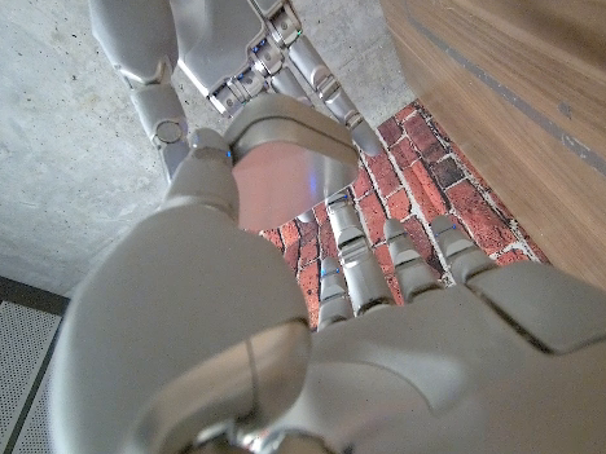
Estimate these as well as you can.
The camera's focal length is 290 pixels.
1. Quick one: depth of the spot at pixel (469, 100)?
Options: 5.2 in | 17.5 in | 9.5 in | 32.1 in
17.5 in
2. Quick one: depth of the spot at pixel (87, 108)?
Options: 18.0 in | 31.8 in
31.8 in
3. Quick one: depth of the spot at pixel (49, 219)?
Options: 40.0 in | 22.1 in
40.0 in
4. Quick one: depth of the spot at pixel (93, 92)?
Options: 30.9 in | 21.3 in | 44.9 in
30.9 in
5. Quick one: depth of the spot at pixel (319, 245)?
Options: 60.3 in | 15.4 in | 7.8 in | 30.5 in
30.5 in
